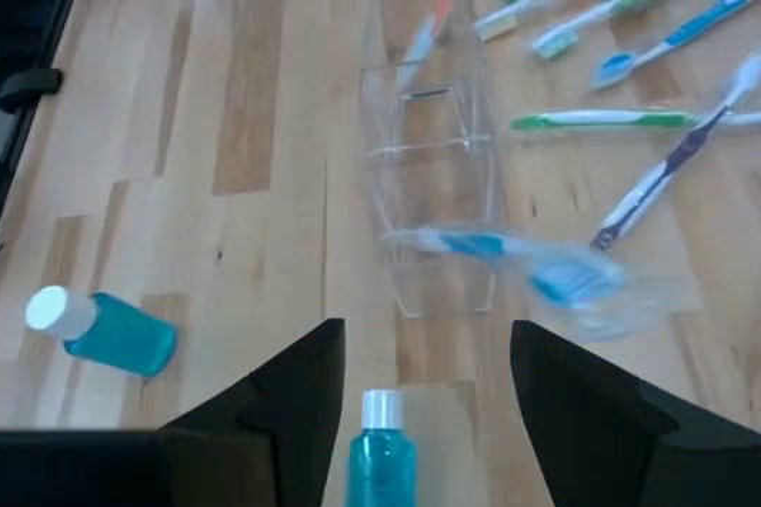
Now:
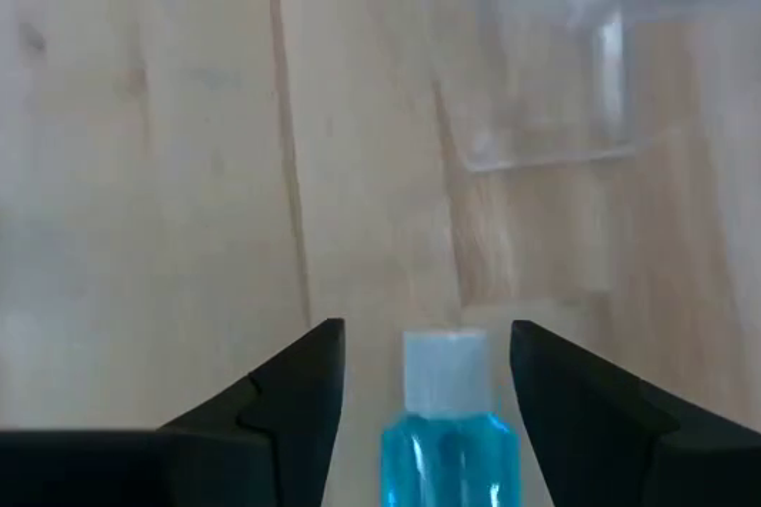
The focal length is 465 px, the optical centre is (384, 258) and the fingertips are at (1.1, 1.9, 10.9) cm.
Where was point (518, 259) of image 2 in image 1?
[427, 362]
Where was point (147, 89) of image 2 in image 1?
[263, 276]
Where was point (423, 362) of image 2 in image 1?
[369, 401]
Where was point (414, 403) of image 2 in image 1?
[366, 423]
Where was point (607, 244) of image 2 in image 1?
[473, 356]
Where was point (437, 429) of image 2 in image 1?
[374, 434]
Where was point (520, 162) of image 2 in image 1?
[430, 313]
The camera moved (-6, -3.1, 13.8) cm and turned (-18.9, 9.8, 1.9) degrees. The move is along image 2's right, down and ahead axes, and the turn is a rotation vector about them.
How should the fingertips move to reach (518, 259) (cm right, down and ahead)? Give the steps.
Same point in image 1: (427, 362)
Lens distortion: small
With the camera's turn undone = (427, 362) rotated by (18.9, -9.8, -1.9) degrees = (347, 206)
Disparity in x = 347 − 518 = -171 px
Pixels from centre = 347 − 384 = -37 px
Depth = (focal length × move right − pixels from centre × move ahead) ÷ disparity = (465 × (-6) − (-37) × 13.8) ÷ (-171) = (-2790 − (-510.6)) ÷ (-171) = -2279.4 ÷ (-171) = 13.3 cm
Right of the camera = (x − centre x) × depth ÷ focal length = (518 − 384) × 13.3 ÷ 465 = 3.8 cm
Down from the camera = (y − centre y) × depth ÷ focal length = (259 − 258) × 13.3 ÷ 465 = 0.0 cm
Offset = (right, down, depth) − fingertips = (3.8, 0.0, 13.3) − (1.1, 1.9, 10.9) = (2.7, -1.9, 2.4) cm
Would closing now pinch that exact spot? no
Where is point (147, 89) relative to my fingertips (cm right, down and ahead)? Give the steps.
Same point in image 1: (263, 276)
Lens distortion: small, but there's too little parallax to triangulate reliably
Estimated depth ≈ 13.7 cm
Right of the camera = (x − centre x) × depth ÷ focal length = (147 − 384) × 13.7 ÷ 465 = -7.0 cm
Down from the camera = (y − centre y) × depth ÷ focal length = (89 − 258) × 13.7 ÷ 465 = -5.0 cm
Offset = (right, down, depth) − fingertips = (-7.0, -5.0, 13.7) − (1.1, 1.9, 10.9) = (-8.1, -6.9, 2.8) cm
Would closing now pinch that exact spot? no
